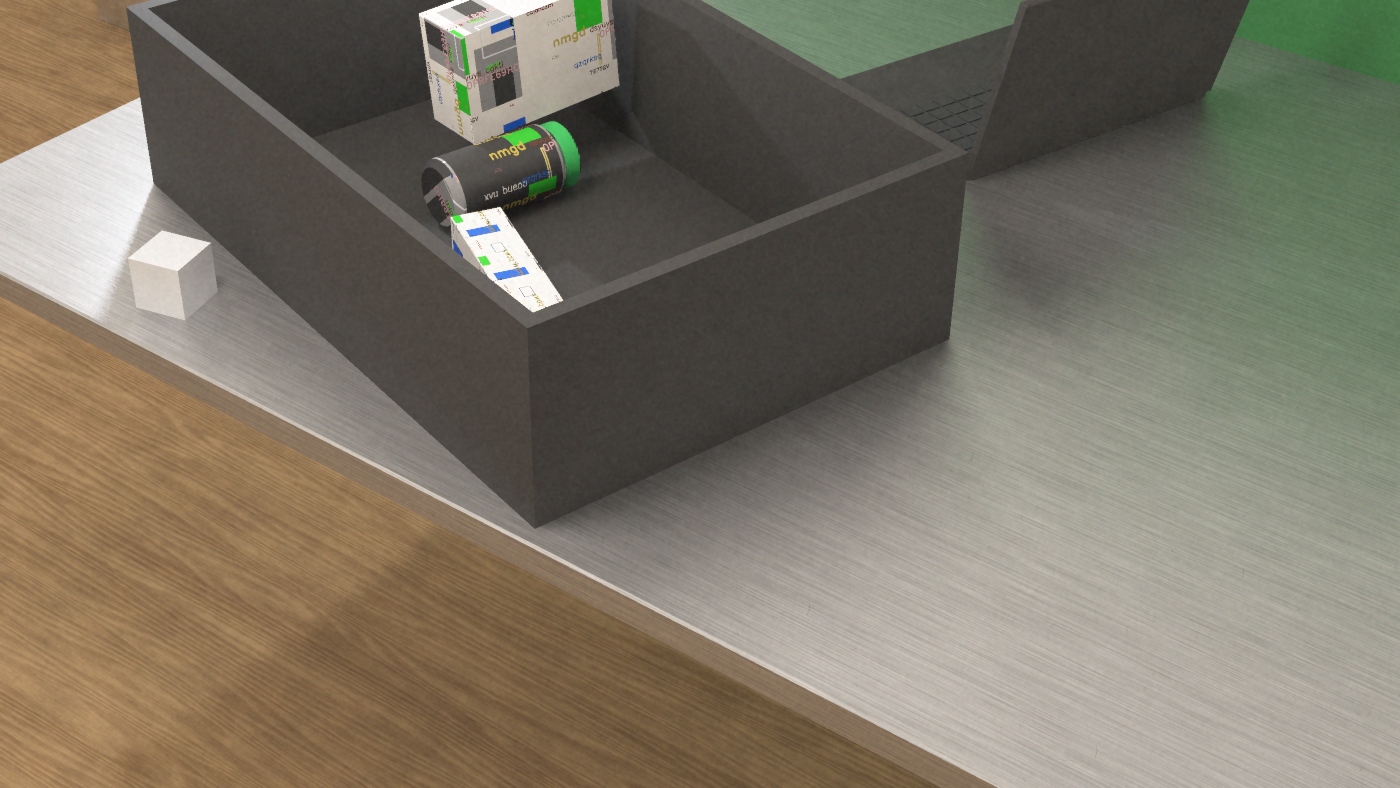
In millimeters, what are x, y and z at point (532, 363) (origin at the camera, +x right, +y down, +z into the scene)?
(-111, -20, 1380)

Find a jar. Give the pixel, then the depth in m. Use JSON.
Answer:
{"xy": [501, 172], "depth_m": 1.759}

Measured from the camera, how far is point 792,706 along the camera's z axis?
135.4 cm

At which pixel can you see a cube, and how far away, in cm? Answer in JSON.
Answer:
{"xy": [173, 275], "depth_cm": 164.3}

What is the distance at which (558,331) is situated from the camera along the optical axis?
138.1 centimetres

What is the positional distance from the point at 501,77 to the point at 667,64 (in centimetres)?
15.5

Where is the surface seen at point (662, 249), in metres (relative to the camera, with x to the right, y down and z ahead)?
(-0.032, -0.122, 1.760)

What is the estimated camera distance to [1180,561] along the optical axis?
4.738 feet

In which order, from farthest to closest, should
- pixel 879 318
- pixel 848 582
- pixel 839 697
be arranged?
pixel 879 318, pixel 848 582, pixel 839 697

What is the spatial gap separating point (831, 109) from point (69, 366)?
1576 mm

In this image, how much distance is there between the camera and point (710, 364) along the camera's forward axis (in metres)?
1.49

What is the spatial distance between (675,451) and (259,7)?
0.60 metres

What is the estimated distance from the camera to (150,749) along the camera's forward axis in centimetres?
228.8

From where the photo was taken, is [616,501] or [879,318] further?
[879,318]

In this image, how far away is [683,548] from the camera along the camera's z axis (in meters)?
1.45

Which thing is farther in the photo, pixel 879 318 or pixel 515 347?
pixel 879 318

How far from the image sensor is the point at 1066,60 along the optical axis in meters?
1.82

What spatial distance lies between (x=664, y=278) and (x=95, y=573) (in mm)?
1347

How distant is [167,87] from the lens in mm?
1731
